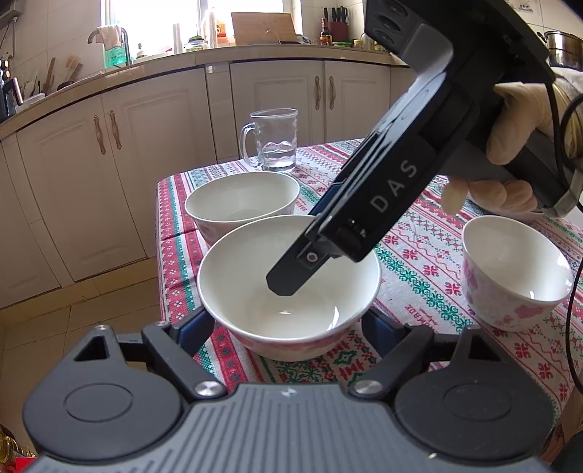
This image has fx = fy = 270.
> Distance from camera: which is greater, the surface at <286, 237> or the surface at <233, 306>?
the surface at <286, 237>
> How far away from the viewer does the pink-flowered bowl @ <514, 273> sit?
roughly 19.2 cm
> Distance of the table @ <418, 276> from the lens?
roughly 22.0 cm
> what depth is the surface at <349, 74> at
roughly 96.6 cm
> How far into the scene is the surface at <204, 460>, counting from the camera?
roughly 3.5 cm
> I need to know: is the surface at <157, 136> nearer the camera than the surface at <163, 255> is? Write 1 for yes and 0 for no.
0
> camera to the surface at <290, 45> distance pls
roughly 78.1 cm
